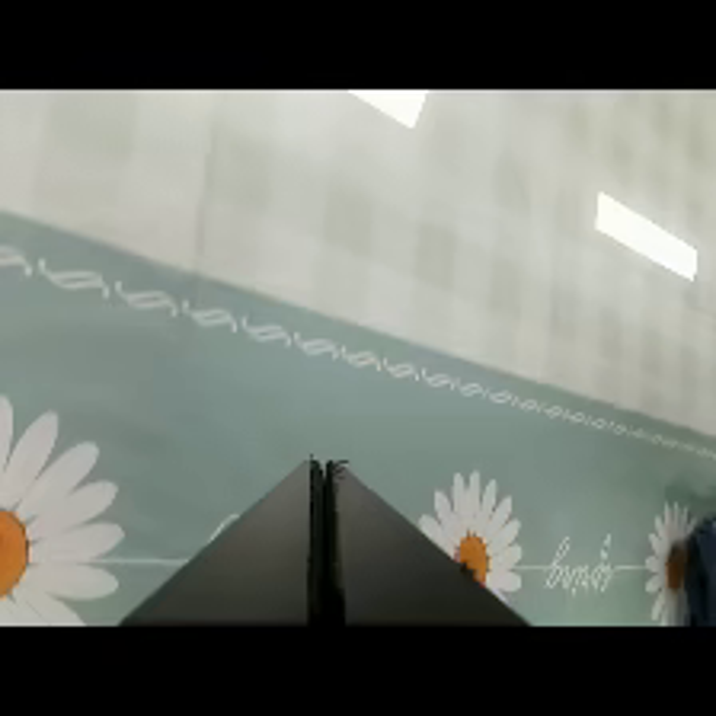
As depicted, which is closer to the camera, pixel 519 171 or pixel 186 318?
pixel 186 318

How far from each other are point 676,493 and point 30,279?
0.64m

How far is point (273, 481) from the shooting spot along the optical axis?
395mm

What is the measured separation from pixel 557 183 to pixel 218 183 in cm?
32.1

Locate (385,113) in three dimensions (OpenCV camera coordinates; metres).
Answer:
(0.031, -0.155, 0.464)

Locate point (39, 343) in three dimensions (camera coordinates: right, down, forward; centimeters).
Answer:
(-12.1, -1.1, 31.5)

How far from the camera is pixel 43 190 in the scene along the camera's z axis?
1.044 ft

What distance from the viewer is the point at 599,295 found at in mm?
638

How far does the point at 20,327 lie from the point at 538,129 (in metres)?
0.42

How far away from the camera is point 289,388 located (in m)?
0.41

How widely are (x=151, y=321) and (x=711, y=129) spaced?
27.60 inches

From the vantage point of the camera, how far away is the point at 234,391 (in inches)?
15.04

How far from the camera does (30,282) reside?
0.31m

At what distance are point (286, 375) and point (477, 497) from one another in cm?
18.4

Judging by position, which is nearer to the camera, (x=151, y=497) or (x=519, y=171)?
(x=151, y=497)

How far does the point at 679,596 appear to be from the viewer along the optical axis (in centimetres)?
73.4

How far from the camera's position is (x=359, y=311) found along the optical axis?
17.50 inches

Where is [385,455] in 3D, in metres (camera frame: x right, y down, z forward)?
(0.030, 0.050, 0.454)

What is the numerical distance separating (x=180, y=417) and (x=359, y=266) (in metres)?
0.15

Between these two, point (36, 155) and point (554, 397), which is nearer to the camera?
point (36, 155)

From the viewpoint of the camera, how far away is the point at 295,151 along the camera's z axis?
413 mm
